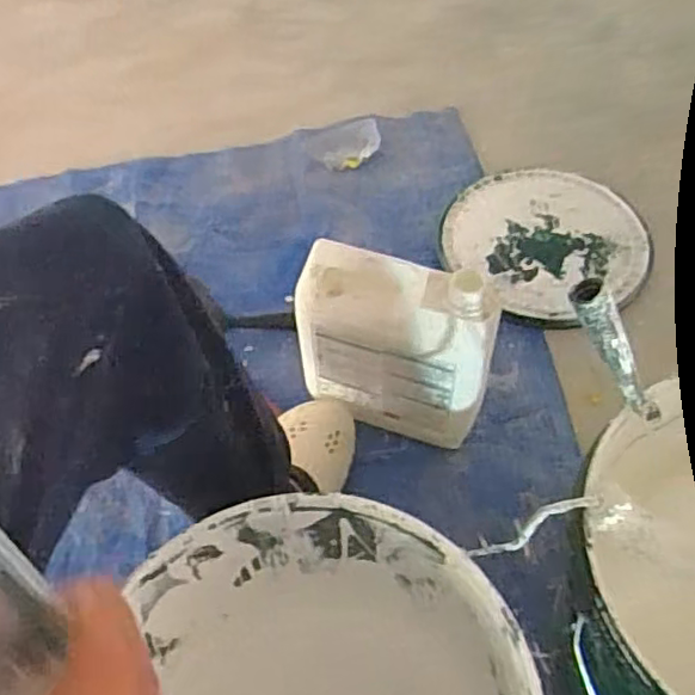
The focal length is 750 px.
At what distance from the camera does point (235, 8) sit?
4.967 feet

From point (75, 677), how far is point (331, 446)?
1.868ft

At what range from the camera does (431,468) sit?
90.7cm

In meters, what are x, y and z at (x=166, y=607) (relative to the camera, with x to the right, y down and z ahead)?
(-0.146, 0.209, 0.600)

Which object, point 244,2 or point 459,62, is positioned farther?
point 244,2

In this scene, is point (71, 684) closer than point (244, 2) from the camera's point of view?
Yes

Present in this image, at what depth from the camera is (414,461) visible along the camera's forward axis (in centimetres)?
91.6

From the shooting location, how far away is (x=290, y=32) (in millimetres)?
1464

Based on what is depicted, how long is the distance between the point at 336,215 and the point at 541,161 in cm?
38.2

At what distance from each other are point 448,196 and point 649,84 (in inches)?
19.09

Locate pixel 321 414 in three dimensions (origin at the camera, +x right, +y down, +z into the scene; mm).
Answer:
(-30, 80, 886)

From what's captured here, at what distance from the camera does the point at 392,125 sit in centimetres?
126.5

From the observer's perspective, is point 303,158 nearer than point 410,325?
No

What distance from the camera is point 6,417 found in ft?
1.363

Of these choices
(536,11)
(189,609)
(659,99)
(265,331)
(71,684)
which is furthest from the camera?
(536,11)

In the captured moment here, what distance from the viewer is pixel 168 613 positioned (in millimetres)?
600

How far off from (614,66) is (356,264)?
0.862 m

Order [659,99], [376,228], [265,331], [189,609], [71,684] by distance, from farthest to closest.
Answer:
[659,99] > [376,228] > [265,331] > [189,609] > [71,684]

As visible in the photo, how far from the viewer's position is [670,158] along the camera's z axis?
4.081 ft

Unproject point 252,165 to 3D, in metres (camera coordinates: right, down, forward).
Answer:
(-0.155, -0.297, 1.220)

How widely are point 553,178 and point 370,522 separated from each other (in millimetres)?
802

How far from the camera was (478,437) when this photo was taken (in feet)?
3.052

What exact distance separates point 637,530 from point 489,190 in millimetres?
749
